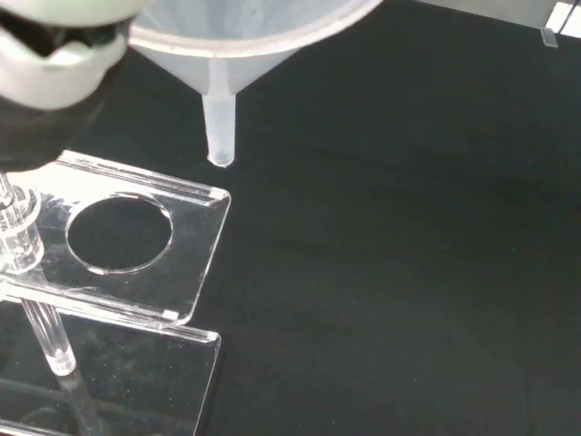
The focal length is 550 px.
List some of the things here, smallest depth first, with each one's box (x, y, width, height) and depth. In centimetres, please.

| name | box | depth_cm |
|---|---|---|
| clear test tube | [0, 173, 76, 203] | 23.7 |
| clear acrylic rack | [0, 152, 230, 284] | 39.9 |

